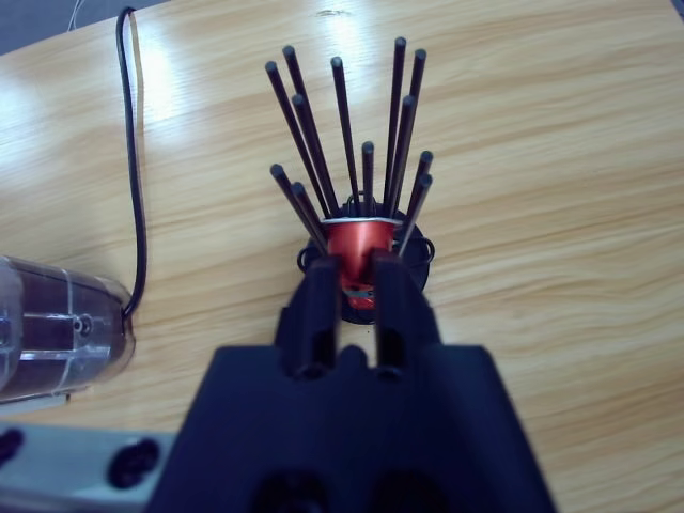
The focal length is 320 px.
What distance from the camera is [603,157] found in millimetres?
289

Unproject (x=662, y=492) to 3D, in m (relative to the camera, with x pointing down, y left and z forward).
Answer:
(0.175, -0.246, 0.236)

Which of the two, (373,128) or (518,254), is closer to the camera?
(518,254)

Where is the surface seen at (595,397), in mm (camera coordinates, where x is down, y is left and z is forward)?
(101, -197, 253)

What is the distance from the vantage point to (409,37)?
324 millimetres

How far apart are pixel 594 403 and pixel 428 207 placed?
21.0cm

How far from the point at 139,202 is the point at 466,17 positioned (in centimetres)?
37.8

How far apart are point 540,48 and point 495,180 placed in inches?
6.03

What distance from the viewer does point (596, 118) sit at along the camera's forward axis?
0.974ft

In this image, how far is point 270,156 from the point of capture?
0.308 metres

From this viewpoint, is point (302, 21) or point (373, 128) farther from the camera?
point (302, 21)

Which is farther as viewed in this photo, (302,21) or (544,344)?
(302,21)

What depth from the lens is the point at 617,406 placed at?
0.250m

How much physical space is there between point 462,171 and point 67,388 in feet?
1.222

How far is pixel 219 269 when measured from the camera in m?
0.289

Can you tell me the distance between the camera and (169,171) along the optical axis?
1.020 feet

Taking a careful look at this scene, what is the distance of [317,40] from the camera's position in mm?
329

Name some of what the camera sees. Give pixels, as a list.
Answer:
- capsule holder (346, 126)
- clear water tank (53, 320)
- red capsule (359, 238)
- black cable (130, 161)
